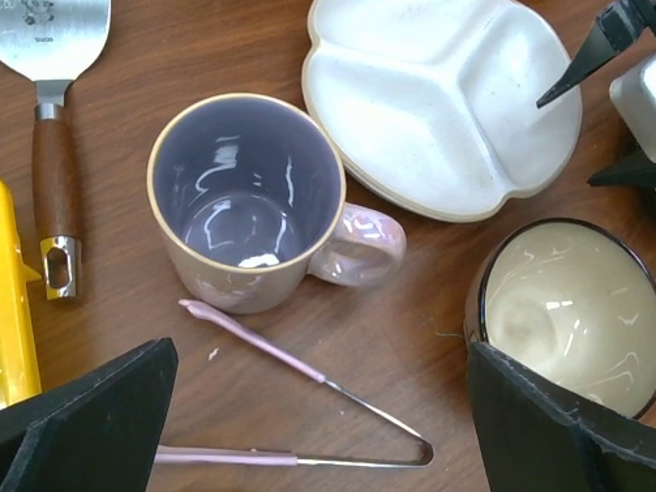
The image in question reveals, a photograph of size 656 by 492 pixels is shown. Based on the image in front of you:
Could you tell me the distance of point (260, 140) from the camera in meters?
0.262

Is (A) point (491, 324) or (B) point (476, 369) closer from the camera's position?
(B) point (476, 369)

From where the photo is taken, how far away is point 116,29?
36.5 cm

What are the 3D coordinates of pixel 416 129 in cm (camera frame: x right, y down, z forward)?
(6.3, -8.2, 36.4)

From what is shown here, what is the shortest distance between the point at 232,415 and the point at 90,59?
251mm

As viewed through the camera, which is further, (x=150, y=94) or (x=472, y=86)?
(x=472, y=86)

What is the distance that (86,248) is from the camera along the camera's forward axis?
1.042 feet

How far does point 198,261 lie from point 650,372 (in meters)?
0.273

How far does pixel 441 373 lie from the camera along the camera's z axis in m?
0.335

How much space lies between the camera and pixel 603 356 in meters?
0.326

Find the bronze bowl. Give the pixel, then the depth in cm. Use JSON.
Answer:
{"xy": [574, 313], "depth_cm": 34.4}

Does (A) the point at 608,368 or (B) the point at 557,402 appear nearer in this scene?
(B) the point at 557,402

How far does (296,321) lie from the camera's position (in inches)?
12.90

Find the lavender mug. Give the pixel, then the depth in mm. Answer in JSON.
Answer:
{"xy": [249, 204], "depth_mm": 326}

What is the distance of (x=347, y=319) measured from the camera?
0.335m

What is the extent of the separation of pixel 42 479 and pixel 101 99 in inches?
12.43

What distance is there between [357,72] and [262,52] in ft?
0.251

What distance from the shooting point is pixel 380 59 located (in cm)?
35.9

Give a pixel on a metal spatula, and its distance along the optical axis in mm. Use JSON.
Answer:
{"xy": [41, 21], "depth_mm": 338}

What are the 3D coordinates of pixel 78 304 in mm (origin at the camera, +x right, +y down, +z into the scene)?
(-149, 35, 307)
